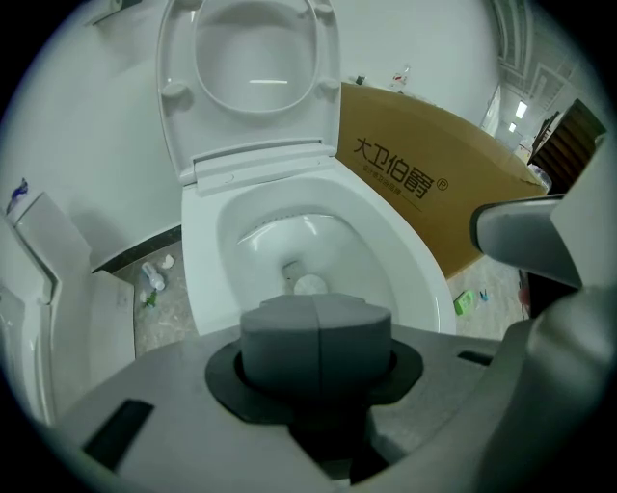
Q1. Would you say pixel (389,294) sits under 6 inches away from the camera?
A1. no

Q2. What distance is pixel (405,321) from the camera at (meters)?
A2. 0.19 meters

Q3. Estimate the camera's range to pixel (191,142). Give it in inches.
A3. 8 inches

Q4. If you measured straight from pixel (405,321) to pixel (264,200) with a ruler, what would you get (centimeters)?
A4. 35 centimeters

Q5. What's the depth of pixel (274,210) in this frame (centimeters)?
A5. 33 centimeters

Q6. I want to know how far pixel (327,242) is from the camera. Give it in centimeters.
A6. 40 centimeters

